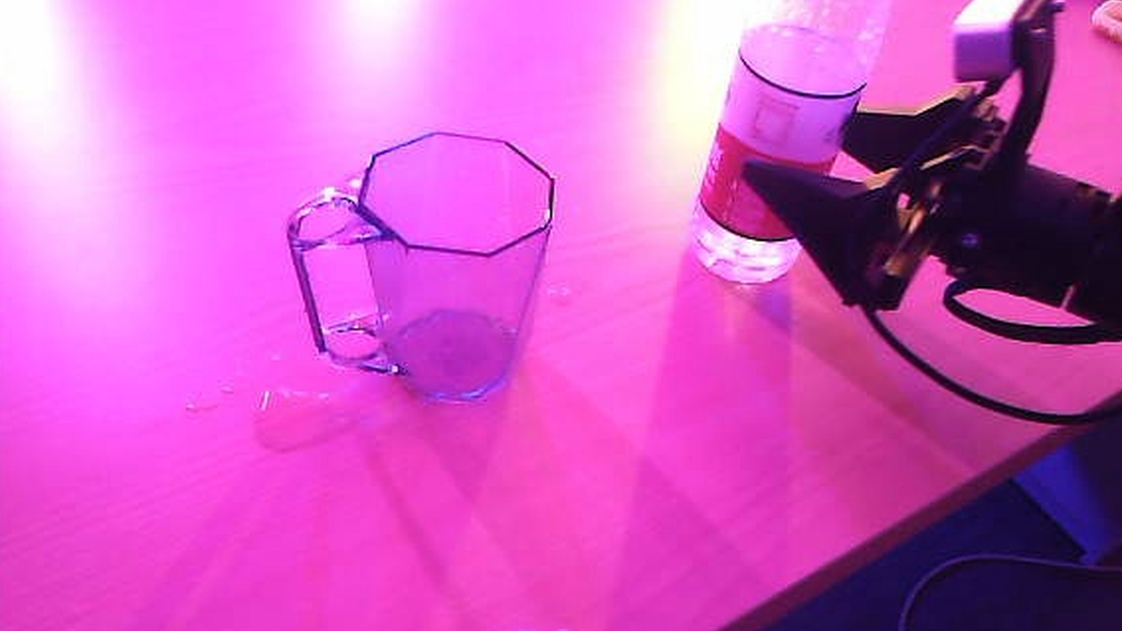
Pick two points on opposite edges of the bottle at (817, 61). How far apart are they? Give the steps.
Real size ≈ 6.1 cm
Edge pixels: (745, 33), (865, 80)
Size in pixels = √((865 − 745)² + (80 − 33)²) = 129 px
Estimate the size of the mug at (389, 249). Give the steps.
Real size ≈ 10.0 cm
Edge pixels: (290, 224), (533, 287)
Size in pixels = √((533 − 290)² + (287 − 224)²) = 251 px
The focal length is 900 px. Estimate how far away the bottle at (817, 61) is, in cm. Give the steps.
Distance = focal length × real size / size in pixels = 900 × 6.1 / 129 = 42.6 cm
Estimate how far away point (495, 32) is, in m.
0.67
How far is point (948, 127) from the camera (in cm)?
39.7
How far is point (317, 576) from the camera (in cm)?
35.7
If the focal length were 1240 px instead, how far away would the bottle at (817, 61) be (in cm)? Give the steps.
Distance = focal length × real size / size in pixels = 1240 × 6.1 / 129 = 58.6 cm
